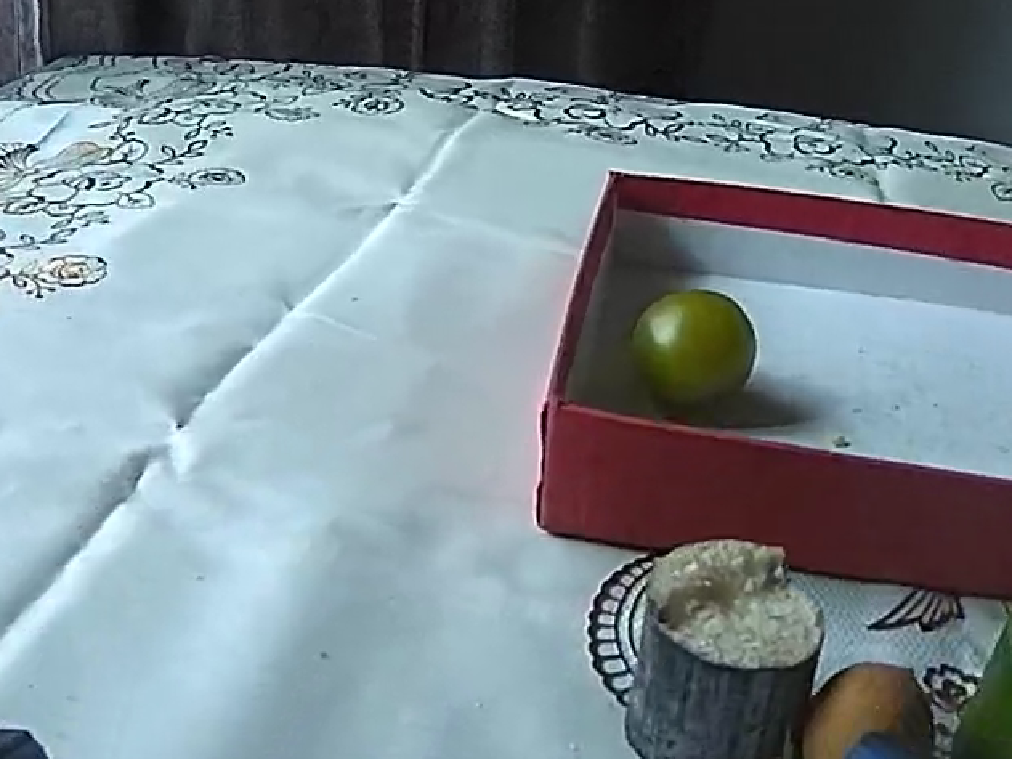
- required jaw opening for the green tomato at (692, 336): 0.033 m
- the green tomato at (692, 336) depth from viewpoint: 0.316 m
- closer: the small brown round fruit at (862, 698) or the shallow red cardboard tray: the small brown round fruit
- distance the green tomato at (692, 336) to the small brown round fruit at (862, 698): 0.137 m
